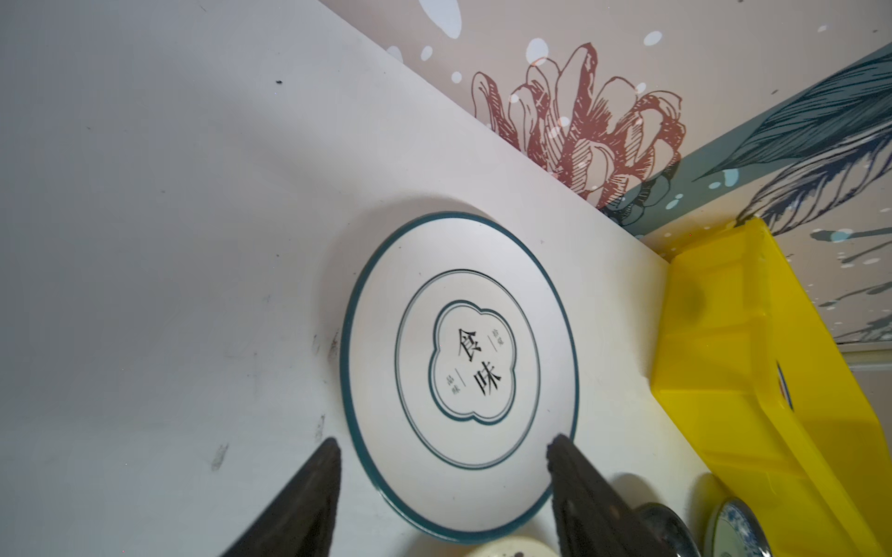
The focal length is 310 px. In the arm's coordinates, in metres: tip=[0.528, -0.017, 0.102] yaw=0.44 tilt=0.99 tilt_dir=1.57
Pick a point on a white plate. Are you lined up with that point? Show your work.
White plate: at (460, 378)
Spot straight below the gripper: (361, 438)
Error right in the image ≈ 0.067 m
Error up in the image ≈ 0.029 m
Image right, in the arm's axes = (cos(yaw), sin(yaw)) = (cos(0.44), sin(0.44)) = (0.905, 0.426)
Image up, in the arm's axes = (-sin(yaw), cos(yaw)) = (-0.426, 0.905)
Move = error right * image right + error up * image up = 0.067 * (0.905, 0.426) + 0.029 * (-0.426, 0.905) = (0.048, 0.055) m
Target = tip + move = (0.528, -0.017) + (0.048, 0.055) = (0.576, 0.038) m
Length of the move = sqrt(0.048^2 + 0.055^2) = 0.073 m
Lined up (within 0.02 m)? 0.073 >= 0.02, so no
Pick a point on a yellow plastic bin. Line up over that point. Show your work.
Yellow plastic bin: at (754, 385)
Spot straight below the gripper: (361, 438)
Error right in the image ≈ 0.288 m
Error up in the image ≈ 0.027 m
Image right, in the arm's axes = (cos(yaw), sin(yaw)) = (cos(0.44), sin(0.44)) = (0.905, 0.426)
Image up, in the arm's axes = (-sin(yaw), cos(yaw)) = (-0.426, 0.905)
Move = error right * image right + error up * image up = 0.288 * (0.905, 0.426) + 0.027 * (-0.426, 0.905) = (0.249, 0.147) m
Target = tip + move = (0.528, -0.017) + (0.249, 0.147) = (0.777, 0.130) m
Length of the move = sqrt(0.249^2 + 0.147^2) = 0.289 m
Lined up to begin with (within 0.02 m)? 0.289 >= 0.02, so no
